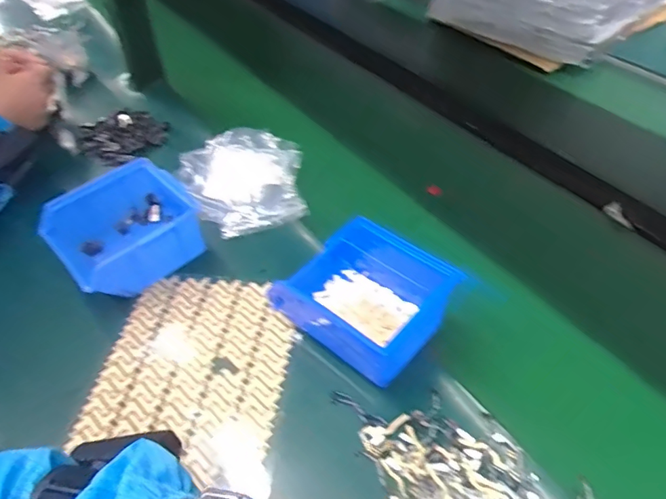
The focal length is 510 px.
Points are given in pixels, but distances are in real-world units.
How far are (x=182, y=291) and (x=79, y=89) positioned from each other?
542 mm

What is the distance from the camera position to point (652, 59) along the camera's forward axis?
101.5cm

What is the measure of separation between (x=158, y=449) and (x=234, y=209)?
0.31 meters

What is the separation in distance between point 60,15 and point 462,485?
49.40 inches

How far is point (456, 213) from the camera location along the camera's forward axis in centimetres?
91.7

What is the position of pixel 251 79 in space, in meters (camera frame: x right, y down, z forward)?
(-0.162, -0.339, 1.026)

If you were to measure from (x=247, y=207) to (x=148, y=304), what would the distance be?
0.15 metres

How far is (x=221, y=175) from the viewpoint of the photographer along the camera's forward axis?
2.109 ft

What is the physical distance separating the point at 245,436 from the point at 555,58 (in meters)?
0.78

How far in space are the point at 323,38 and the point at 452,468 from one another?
4.004 feet

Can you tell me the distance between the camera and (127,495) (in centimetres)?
27.4

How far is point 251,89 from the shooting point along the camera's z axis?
1042 mm

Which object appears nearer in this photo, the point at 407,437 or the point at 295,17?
the point at 407,437

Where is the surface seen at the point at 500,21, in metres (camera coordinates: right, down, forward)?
(0.291, -0.395, 0.891)

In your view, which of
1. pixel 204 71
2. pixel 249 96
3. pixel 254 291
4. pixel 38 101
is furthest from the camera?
pixel 249 96

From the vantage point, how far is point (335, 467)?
42.6cm

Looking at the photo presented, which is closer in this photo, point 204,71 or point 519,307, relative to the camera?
point 519,307

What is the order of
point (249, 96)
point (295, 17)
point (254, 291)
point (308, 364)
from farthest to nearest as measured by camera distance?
point (295, 17) > point (249, 96) > point (254, 291) > point (308, 364)

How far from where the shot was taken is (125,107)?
789 mm

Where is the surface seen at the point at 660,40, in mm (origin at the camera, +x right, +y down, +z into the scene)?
(636, -406, 997)

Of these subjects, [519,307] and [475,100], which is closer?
[519,307]

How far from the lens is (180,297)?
520 mm

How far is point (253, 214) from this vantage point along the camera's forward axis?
57.4 centimetres
